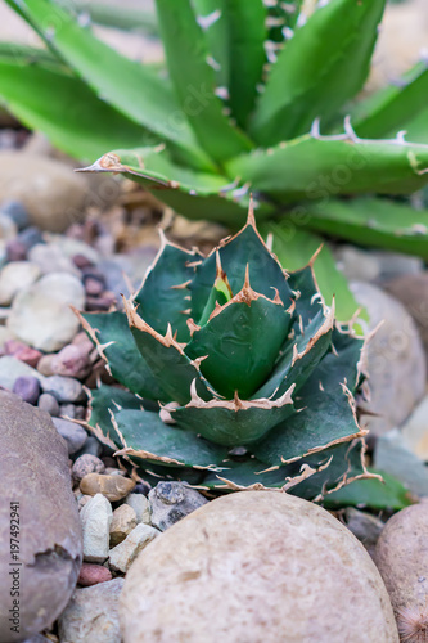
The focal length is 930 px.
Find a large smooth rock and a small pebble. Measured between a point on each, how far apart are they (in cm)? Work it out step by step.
Large smooth rock: at (391, 360), depth ≈ 71.4 cm
Small pebble: at (97, 527), depth ≈ 50.9 cm
Gap across the image ≈ 21.7 cm
Depth gap = 71.4 − 50.9 = 20.5 cm
Total distance = √(gap across the image² + depth gap²) = √(21.7² + 20.5²) = 29.9 cm
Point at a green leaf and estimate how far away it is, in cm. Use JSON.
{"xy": [181, 185], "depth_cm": 60.4}
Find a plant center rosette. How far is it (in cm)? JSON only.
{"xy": [231, 373], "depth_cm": 52.1}
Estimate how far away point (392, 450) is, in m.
0.677
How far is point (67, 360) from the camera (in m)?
0.598
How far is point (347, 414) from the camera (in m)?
0.524
